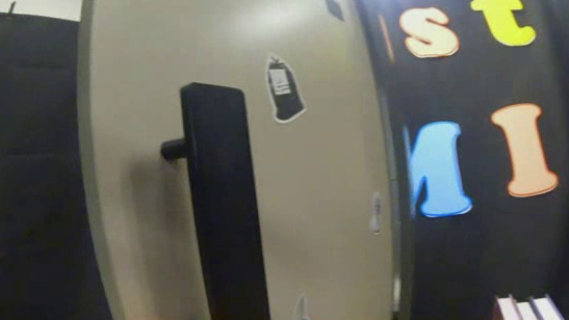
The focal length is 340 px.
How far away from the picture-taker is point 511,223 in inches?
32.31

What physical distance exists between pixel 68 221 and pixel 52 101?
20.21 inches

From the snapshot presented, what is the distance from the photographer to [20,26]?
937mm

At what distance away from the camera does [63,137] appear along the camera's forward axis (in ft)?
3.415

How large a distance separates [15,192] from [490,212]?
4.885 ft

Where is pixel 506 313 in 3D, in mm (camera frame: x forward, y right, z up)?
(430, 385, -283)

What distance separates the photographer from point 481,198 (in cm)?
87.0

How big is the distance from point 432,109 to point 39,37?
1.451 meters

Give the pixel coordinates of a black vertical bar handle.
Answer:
[227,234]

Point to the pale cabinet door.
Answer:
[227,6]

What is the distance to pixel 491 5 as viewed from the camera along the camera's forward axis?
0.917m

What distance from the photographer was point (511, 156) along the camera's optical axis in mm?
850

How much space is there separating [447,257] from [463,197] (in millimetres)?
202

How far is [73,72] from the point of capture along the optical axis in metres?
1.109

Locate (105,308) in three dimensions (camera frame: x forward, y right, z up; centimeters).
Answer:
(100.0, -64.3, -60.9)

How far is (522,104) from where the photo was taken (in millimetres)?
852
